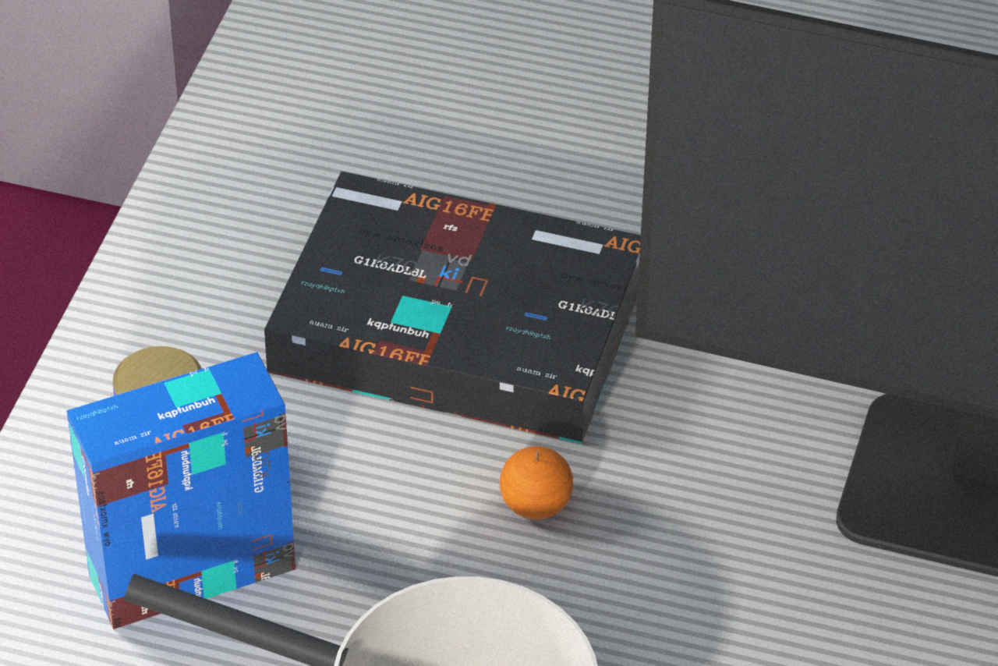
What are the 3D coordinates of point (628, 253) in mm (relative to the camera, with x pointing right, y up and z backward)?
(113, 70, -2775)

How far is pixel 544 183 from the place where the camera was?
114.75 inches

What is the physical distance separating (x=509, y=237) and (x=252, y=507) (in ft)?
1.318

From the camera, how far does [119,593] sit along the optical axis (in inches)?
99.51

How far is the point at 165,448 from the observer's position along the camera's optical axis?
7.978ft

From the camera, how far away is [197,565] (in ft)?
8.345

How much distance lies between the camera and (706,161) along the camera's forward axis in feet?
8.138

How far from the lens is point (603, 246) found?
109.45 inches

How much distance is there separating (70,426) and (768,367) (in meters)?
0.642

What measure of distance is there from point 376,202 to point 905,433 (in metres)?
0.509

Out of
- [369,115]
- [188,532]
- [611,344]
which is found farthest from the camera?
[369,115]

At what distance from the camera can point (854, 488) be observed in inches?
104.34

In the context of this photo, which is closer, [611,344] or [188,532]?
[188,532]

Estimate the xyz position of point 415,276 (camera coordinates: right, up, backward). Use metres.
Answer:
(-0.072, 0.049, -2.754)

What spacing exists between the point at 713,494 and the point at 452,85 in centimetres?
55.4

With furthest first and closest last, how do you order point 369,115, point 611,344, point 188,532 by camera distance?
1. point 369,115
2. point 611,344
3. point 188,532

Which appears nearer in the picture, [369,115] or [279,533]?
[279,533]

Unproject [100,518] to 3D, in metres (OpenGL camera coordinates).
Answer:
(-0.307, -0.143, -2.456)

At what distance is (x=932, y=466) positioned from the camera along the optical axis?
8.751ft

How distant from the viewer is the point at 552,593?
2.584 meters

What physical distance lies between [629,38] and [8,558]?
32.83 inches

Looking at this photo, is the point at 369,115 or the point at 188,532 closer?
the point at 188,532

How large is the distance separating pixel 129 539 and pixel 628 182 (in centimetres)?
66.3
